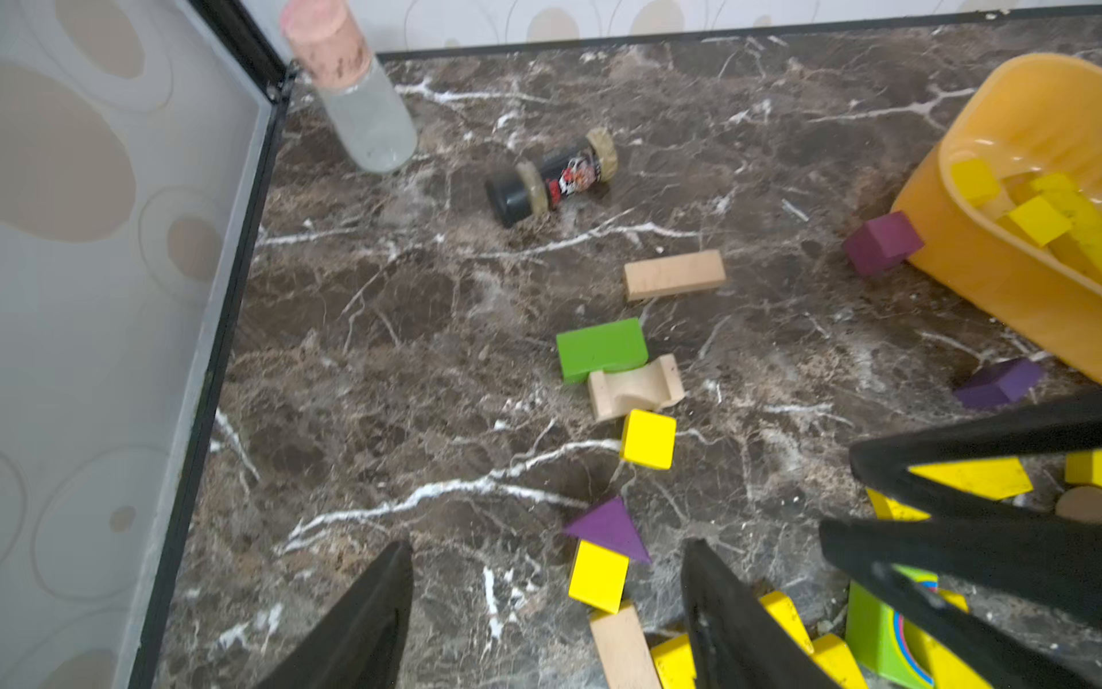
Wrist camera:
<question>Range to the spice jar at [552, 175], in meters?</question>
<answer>0.31 m</answer>
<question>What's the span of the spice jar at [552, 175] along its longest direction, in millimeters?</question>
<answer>109 mm</answer>
